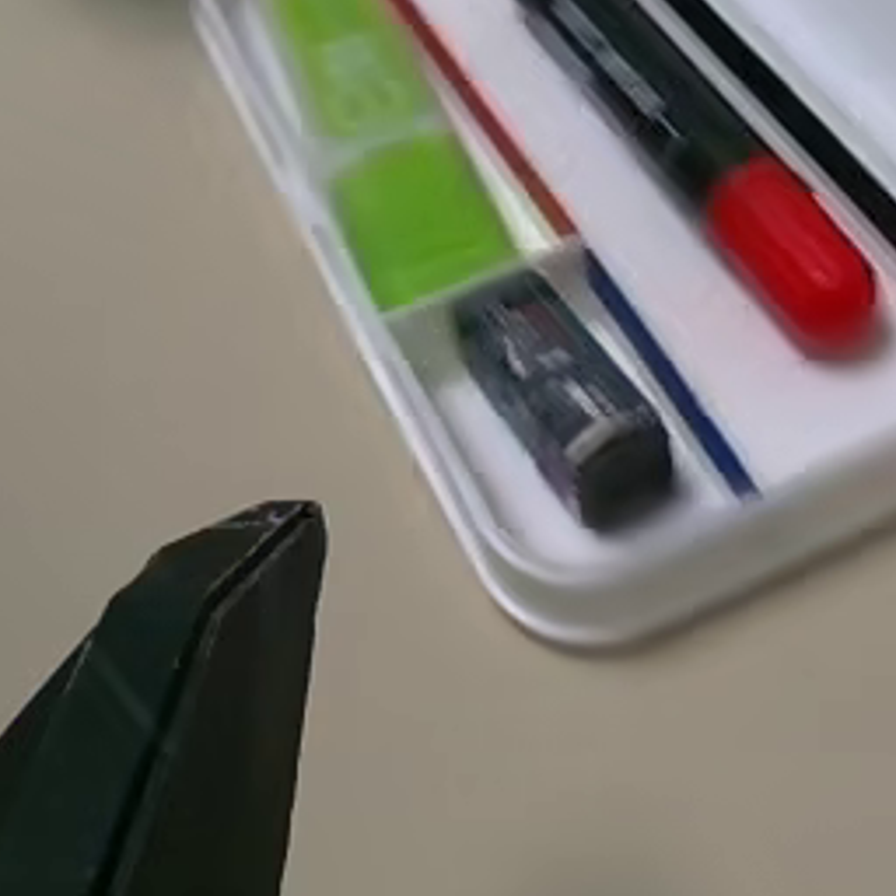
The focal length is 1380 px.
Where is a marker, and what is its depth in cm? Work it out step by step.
Position in the image: (712, 159)
Edges: (656, 165), (726, 107)
Span in pixels = √((726 − 656)² + (165 − 107)²) = 91 px
Actual span ≈ 1.6 cm
Depth = focal length × actual span / span in pixels = 1380 × 1.6 / 91 = 24.3 cm
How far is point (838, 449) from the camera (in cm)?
20.5
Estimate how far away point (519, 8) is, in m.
0.283
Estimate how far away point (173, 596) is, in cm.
9.5
